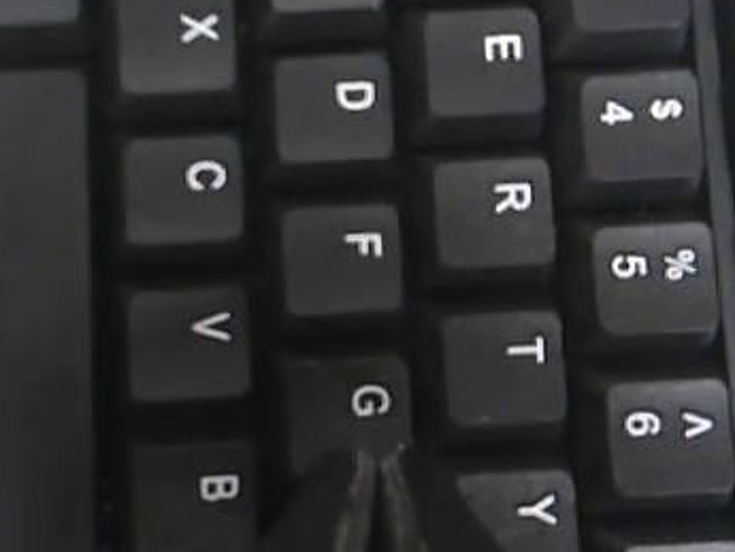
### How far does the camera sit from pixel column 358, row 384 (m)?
About 0.127 m

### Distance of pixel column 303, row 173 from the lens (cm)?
About 13.1 cm

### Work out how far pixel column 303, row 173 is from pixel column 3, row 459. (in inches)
About 2.0 in

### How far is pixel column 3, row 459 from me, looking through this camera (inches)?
About 5.0 in

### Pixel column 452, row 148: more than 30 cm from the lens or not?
Nope

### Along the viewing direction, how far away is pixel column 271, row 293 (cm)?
About 12.9 cm

